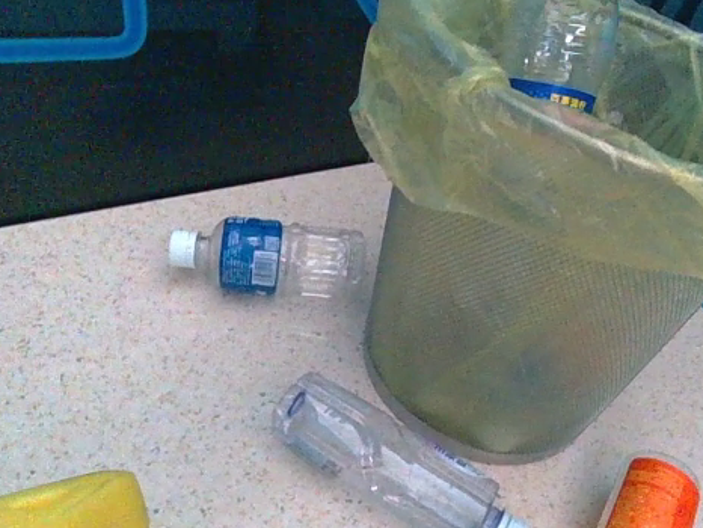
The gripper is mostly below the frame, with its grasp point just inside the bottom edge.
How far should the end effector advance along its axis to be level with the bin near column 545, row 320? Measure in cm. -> About 22.5 cm along the axis.
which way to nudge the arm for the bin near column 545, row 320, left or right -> Confirmed: right.
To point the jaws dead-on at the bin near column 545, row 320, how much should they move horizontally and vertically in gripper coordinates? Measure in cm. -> It's 6.4 cm to the right and 9.6 cm down.
